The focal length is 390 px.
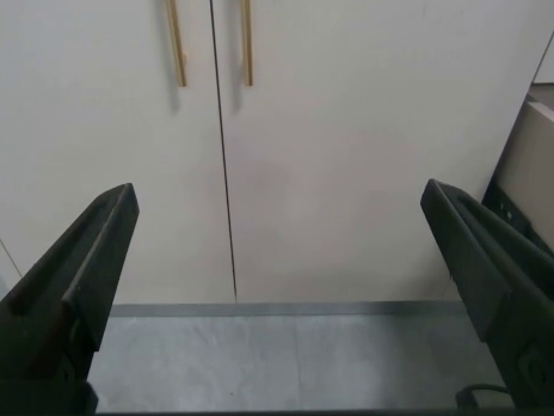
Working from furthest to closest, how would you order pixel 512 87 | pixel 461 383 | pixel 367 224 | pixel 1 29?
pixel 461 383
pixel 367 224
pixel 512 87
pixel 1 29

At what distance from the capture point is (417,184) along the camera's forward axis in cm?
60.8

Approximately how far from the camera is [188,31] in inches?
17.53

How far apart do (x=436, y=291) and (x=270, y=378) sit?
1.233 ft

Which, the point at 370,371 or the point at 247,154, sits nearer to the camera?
the point at 247,154

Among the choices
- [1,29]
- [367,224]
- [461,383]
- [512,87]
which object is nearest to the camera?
[1,29]

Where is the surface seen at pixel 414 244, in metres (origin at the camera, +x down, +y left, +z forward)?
(0.064, -0.241, 0.693)

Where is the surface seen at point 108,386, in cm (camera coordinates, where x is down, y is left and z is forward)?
(36.3, 34.5, 75.5)

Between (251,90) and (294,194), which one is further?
(294,194)

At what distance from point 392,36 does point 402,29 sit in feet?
0.045

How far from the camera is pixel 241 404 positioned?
2.408 feet

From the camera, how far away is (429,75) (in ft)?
1.637

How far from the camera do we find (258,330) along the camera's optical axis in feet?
2.834

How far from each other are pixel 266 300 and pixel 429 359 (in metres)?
0.364

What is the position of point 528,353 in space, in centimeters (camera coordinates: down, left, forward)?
(3.0, -5.1, 8.1)

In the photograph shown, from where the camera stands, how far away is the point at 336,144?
0.554m

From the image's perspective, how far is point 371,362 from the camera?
81.2 cm

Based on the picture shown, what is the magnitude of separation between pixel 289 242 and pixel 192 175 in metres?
0.209

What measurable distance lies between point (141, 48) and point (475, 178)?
1.680 feet

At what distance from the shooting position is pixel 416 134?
1.813ft

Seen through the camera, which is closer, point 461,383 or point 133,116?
point 133,116

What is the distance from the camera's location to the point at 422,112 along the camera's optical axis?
20.94 inches

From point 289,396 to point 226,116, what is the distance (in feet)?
1.822
